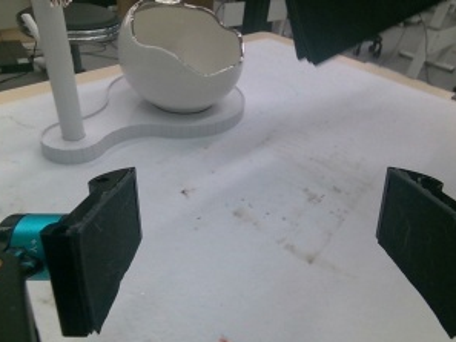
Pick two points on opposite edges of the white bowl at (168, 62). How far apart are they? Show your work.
Physical size ≈ 12.6 cm
Opposite edges: (118, 44), (240, 70)
Size in pixels = sqrt((240 - 118)^2 + (70 - 44)^2) = 125 px
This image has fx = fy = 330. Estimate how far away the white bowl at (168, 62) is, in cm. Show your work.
Distance from the camera = focal length * physical size / size in pixels = 330 * 12.6 / 125 = 33.3 cm
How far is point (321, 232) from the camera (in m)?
0.275
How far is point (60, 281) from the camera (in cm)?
7.2
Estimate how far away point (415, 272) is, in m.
0.090
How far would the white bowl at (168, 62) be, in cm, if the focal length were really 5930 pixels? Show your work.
Distance from the camera = focal length * physical size / size in pixels = 5930 * 12.6 / 125 = 597.7 cm
